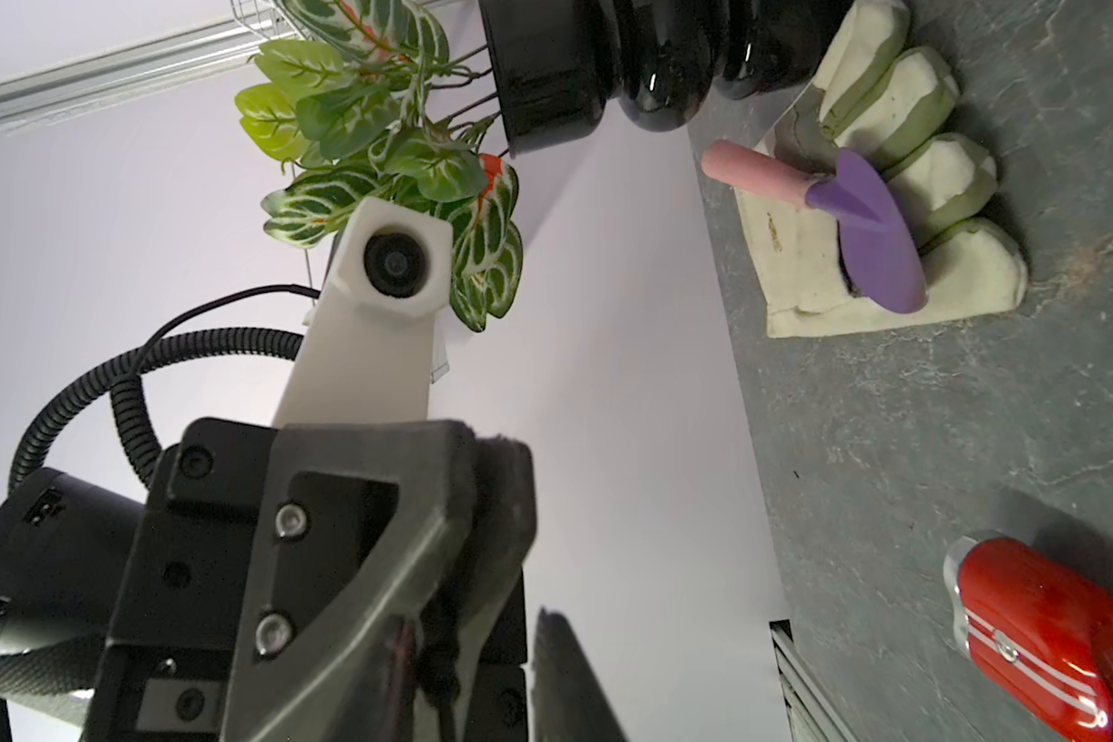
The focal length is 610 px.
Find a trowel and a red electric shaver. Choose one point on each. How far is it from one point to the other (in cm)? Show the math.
Trowel: pixel (880, 254), depth: about 29.3 cm
Red electric shaver: pixel (1060, 661), depth: about 20.9 cm
Offset in the image plane: about 13.6 cm
Depth offset = 29.3 - 20.9 = 8.4 cm
Straight-line distance = sqrt(offset in the image plane^2 + depth offset^2) = sqrt(13.6^2 + 8.4^2) = 16.0 cm
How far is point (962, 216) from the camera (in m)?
0.239
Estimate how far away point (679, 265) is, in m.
0.648
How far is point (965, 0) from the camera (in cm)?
23.2
